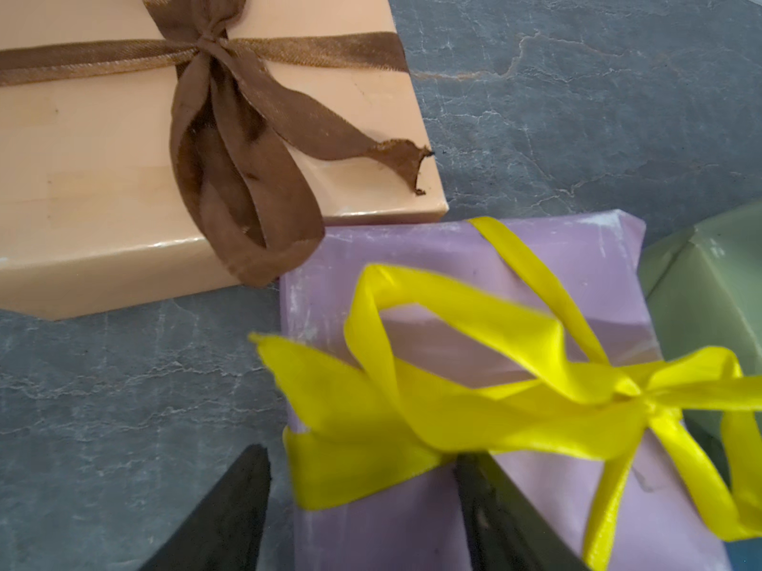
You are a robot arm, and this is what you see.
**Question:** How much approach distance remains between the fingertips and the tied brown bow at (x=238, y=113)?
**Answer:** 6.3 centimetres

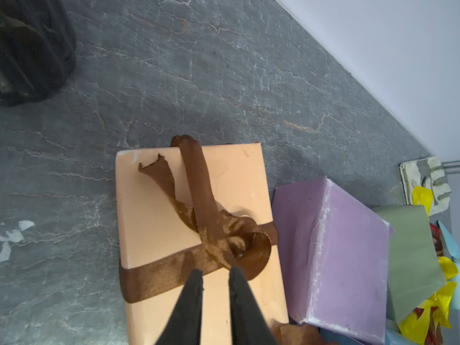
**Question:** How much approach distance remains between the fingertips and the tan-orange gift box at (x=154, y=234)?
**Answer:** 3.7 centimetres

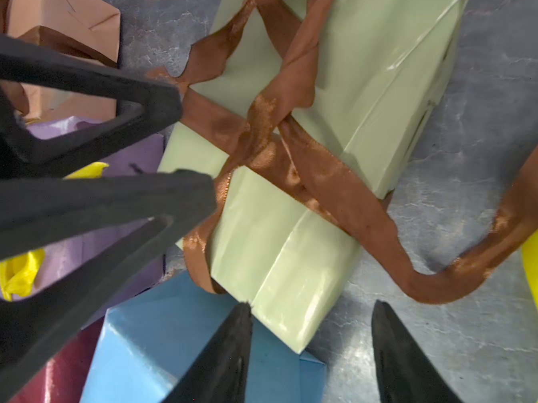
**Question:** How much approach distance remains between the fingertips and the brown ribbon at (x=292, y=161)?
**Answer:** 5.4 centimetres

